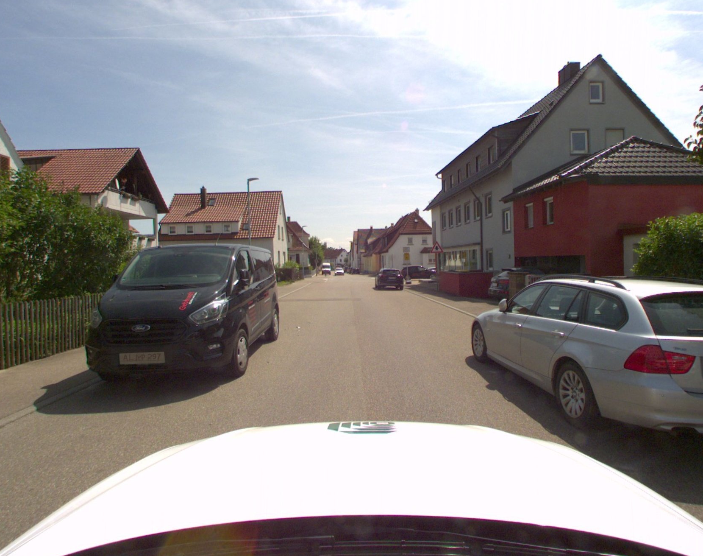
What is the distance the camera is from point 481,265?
84.0 feet

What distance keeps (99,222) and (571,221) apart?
1572 centimetres

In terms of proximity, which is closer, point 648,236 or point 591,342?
point 591,342

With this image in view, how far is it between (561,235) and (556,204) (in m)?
1.30

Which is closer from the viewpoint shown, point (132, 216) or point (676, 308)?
point (676, 308)

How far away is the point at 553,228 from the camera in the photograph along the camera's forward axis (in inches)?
674

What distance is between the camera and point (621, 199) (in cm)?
1474

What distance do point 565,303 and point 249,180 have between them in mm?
19869

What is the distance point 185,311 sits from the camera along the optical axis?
521 cm

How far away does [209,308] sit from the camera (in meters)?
5.53

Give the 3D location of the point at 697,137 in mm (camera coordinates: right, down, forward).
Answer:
(5930, -2372, 6882)

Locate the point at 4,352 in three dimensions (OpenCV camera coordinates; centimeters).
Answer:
(-544, 116, 657)

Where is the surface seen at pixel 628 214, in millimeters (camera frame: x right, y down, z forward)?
(10117, -2296, 14782)

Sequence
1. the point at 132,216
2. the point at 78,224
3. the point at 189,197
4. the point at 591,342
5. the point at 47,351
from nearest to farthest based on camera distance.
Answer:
the point at 591,342 < the point at 47,351 < the point at 78,224 < the point at 132,216 < the point at 189,197

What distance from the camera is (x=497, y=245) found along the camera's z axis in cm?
2307

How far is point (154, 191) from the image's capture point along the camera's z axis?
31.3 metres

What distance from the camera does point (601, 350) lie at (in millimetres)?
3631

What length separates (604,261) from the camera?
1476 centimetres

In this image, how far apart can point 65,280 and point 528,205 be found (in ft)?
60.2

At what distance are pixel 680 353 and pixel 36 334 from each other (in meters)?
8.87

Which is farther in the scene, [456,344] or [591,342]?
[456,344]

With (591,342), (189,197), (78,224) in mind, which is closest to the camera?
(591,342)

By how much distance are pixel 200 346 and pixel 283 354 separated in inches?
86.8
